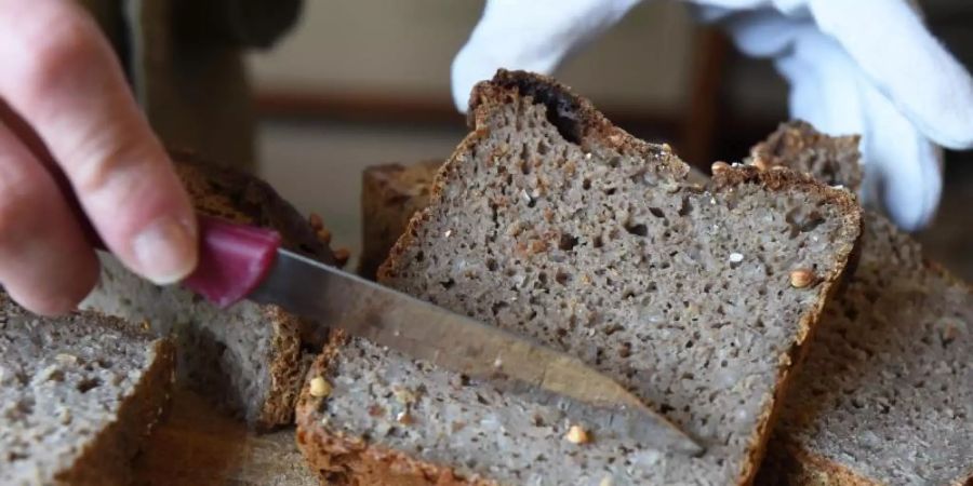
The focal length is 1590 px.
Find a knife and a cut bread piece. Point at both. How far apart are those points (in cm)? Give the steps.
Knife: at (421, 332), depth ~ 37.9 cm
Cut bread piece: at (232, 334), depth ~ 41.2 cm
Difference across the image ~ 5.0 cm
Depth difference = 41.2 - 37.9 = 3.3 cm
Total distance = sqrt(difference across the image**2 + depth difference**2) = sqrt(5.0**2 + 3.3**2) = 6.0 cm
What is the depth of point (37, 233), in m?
0.347
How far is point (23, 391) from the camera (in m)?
0.381
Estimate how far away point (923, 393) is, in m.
0.414
